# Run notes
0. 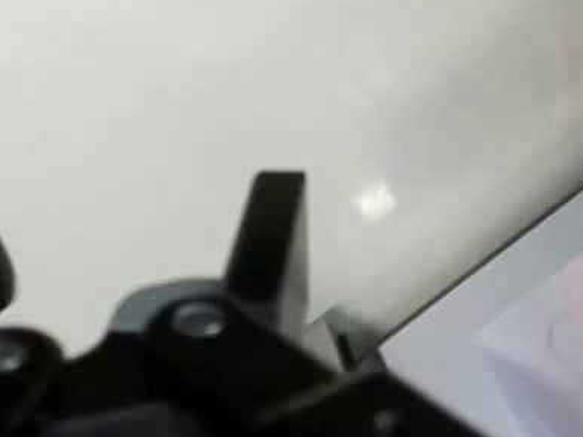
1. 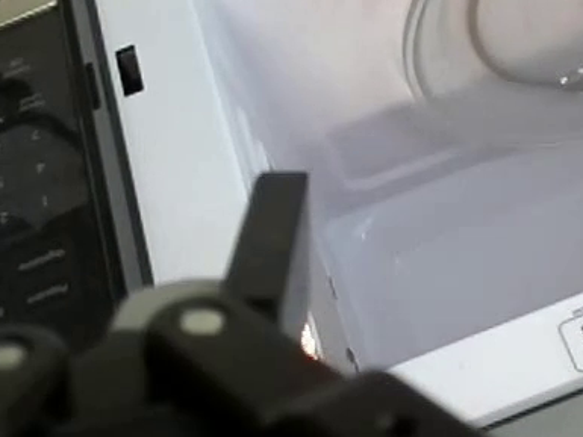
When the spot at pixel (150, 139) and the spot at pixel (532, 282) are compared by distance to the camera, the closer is the spot at pixel (150, 139).
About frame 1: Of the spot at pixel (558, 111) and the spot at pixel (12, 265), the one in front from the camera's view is the spot at pixel (12, 265).
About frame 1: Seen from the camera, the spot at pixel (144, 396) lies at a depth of 117 millimetres.
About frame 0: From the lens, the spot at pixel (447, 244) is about 513 millimetres away.
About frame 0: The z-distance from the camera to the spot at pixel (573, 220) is 498 millimetres.
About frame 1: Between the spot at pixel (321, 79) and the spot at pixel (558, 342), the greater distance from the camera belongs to the spot at pixel (321, 79).
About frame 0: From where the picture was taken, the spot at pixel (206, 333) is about 116 millimetres away.
